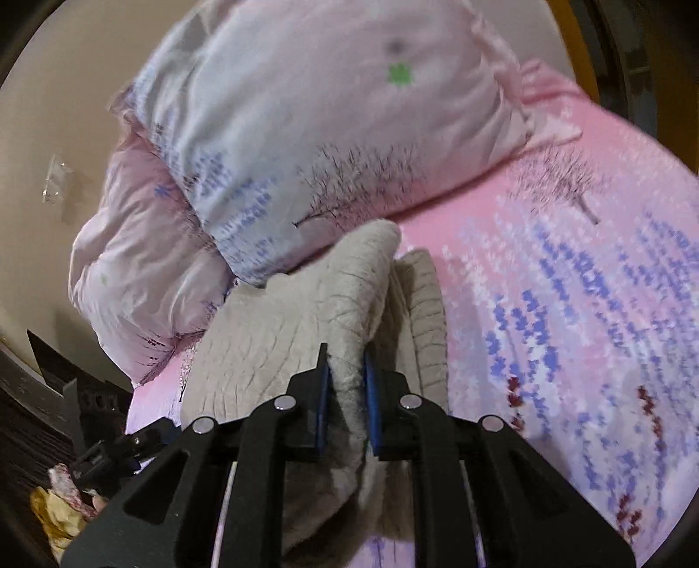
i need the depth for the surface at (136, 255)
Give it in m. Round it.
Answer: I'd estimate 0.30m.
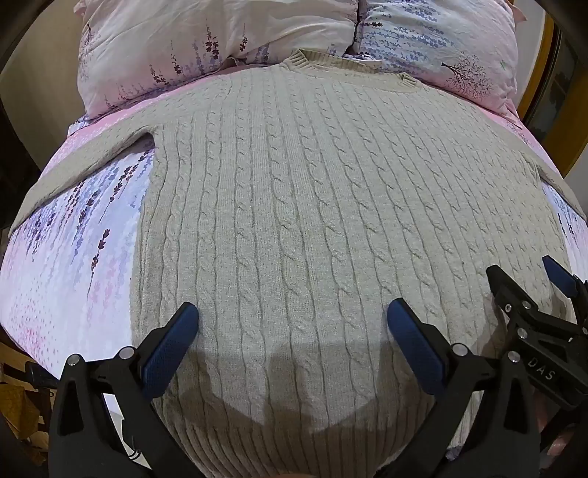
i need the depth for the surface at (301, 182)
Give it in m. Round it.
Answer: I'd estimate 0.15m.
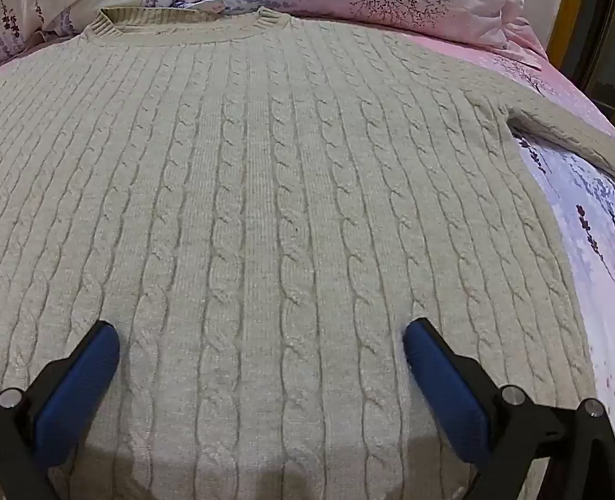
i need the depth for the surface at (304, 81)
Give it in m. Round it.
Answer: I'd estimate 0.22m.
